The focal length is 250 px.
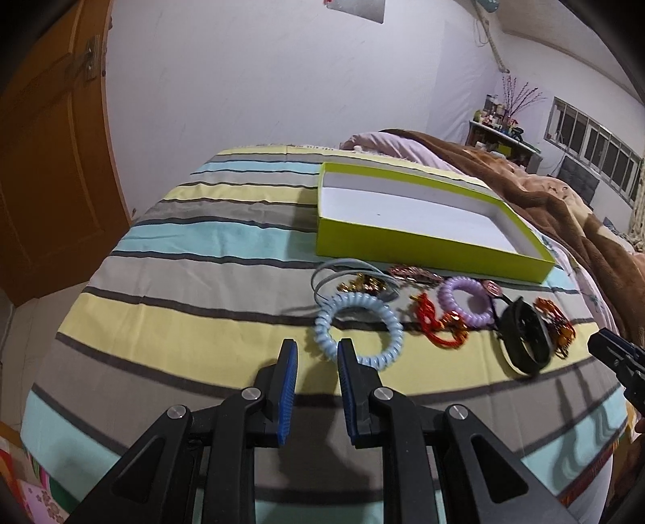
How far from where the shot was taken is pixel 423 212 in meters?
0.28

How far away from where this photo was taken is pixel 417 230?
24.5 centimetres

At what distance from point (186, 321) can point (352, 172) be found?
0.844ft

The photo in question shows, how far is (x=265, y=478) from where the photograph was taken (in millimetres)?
84

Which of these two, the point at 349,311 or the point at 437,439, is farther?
the point at 349,311

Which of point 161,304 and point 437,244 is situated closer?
point 161,304

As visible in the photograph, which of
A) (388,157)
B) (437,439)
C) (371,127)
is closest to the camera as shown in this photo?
(437,439)

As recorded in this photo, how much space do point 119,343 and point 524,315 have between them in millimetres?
312

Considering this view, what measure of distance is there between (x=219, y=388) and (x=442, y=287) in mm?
174

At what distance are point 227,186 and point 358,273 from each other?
21.6 cm

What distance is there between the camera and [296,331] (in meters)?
0.15

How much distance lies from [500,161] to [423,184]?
1.15m

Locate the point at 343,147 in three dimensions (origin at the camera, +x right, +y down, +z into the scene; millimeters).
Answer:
(81, -456, 755)

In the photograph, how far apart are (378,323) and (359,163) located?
1.098ft

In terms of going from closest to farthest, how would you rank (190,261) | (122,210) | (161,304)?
1. (161,304)
2. (190,261)
3. (122,210)

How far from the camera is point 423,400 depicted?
119 millimetres

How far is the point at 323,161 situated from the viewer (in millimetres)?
387

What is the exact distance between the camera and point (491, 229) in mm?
281

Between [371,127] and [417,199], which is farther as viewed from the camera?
[371,127]

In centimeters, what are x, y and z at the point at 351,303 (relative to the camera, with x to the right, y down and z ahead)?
(2.0, 1.4, 15.9)

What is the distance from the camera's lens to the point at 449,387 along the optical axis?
0.12 m

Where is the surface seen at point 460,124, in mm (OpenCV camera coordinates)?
(1309, -1465, 1694)

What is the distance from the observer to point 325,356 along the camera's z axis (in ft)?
0.45
